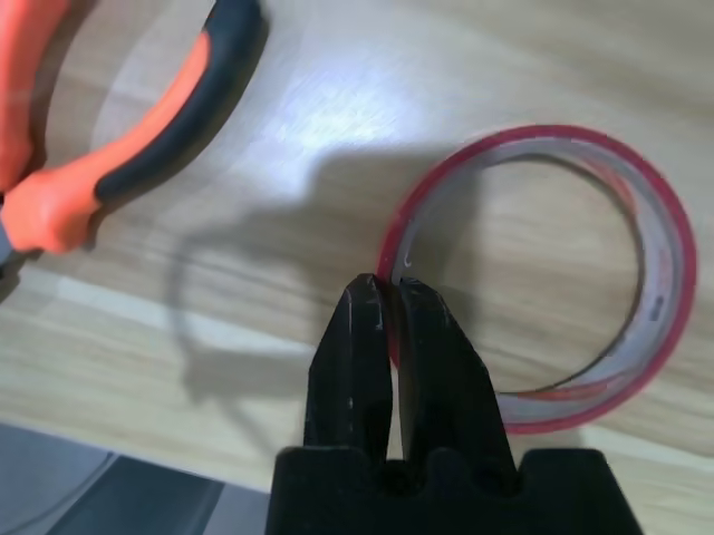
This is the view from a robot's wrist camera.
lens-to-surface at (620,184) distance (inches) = 5.2
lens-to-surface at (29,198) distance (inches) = 4.9
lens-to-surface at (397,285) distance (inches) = 4.8
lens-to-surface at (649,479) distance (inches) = 5.8
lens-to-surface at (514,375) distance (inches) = 5.6
